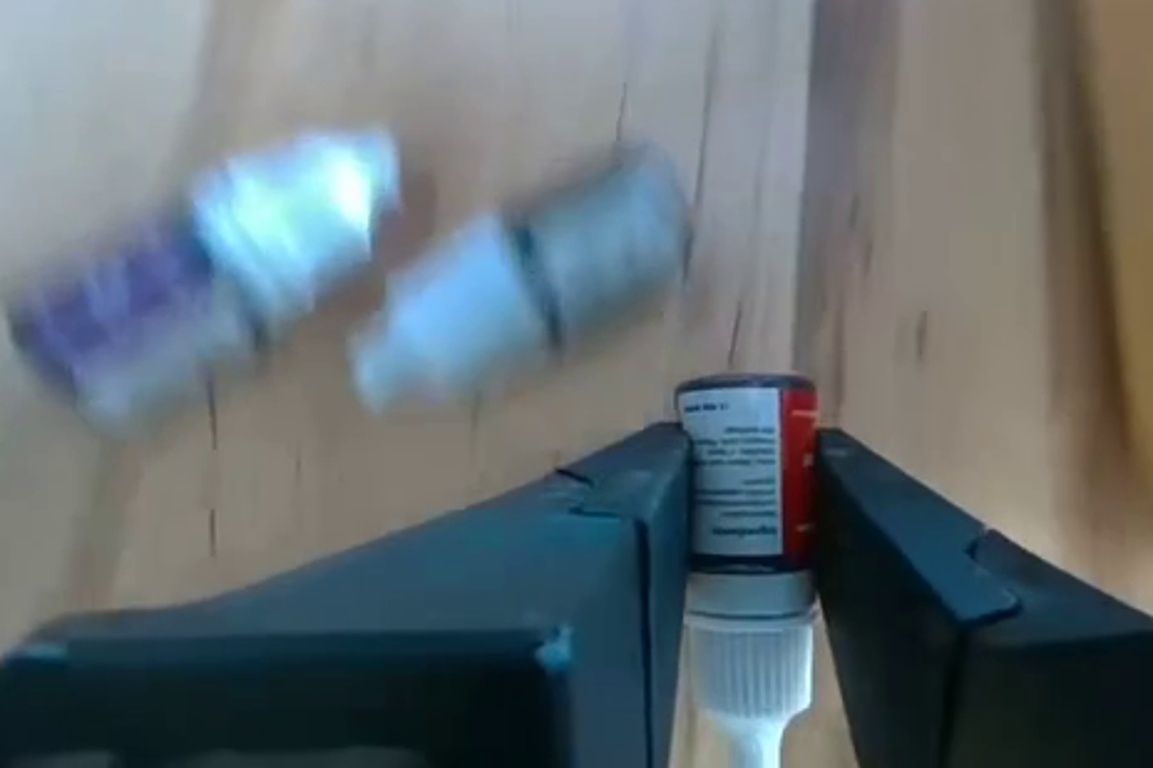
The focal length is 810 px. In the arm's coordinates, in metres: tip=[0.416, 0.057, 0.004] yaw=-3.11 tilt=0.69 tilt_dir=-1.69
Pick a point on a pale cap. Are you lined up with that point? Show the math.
Pale cap: pixel (744, 669)
Spot straight below the gripper: (758, 457)
Error right in the picture ≈ -0.005 m
Error up in the picture ≈ -0.026 m
Picture right, in the arm's axes = (cos(yaw), sin(yaw)) = (cos(-3.11), sin(-3.11)) = (-1.000, -0.032)
Picture up, in the arm's axes = (-sin(yaw), cos(yaw)) = (0.032, -1.000)
Move = error right * picture right + error up * picture up = -0.005 * (-1.000, -0.032) + (-0.026) * (0.032, -1.000) = (0.004, 0.026) m
Goal = tip + move = (0.416, 0.057) + (0.004, 0.026) = (0.420, 0.083) m
Distance to move = sqrt(0.004^2 + 0.026^2) = 0.026 m
Lined up (within 0.02 m)? 0.026 >= 0.02, so no
